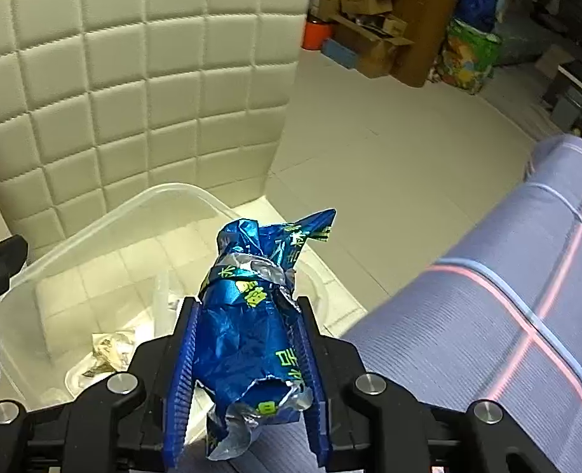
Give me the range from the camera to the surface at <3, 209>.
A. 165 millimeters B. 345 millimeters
B.
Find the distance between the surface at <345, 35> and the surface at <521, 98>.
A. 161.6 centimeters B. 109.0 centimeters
A.
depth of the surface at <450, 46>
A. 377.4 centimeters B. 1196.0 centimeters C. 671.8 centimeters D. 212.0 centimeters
D.
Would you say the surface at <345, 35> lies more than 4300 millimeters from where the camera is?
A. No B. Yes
A.
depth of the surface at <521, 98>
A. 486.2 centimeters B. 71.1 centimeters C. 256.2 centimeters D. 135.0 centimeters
C.
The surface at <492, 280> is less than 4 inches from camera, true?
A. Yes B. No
B.
